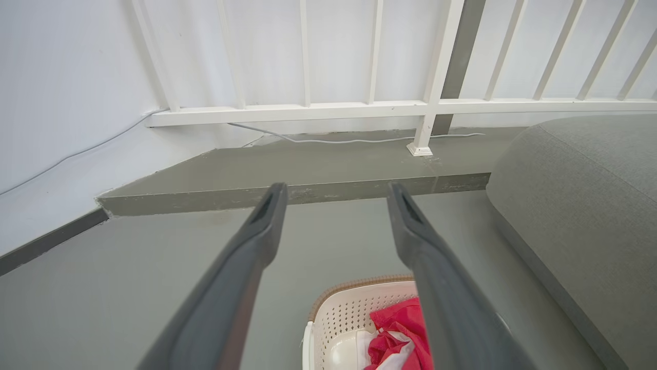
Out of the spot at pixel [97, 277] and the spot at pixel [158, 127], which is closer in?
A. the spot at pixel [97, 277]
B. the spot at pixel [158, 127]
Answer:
A
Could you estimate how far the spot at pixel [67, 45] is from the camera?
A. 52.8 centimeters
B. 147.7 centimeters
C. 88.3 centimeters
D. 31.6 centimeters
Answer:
A
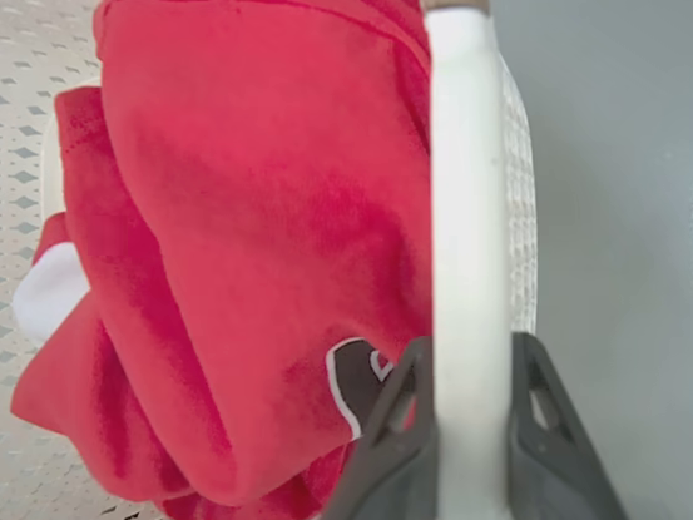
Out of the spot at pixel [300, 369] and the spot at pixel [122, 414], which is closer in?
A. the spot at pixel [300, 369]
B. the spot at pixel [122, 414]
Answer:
A
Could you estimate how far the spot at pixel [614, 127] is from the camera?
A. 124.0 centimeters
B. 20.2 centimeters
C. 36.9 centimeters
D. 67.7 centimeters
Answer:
C
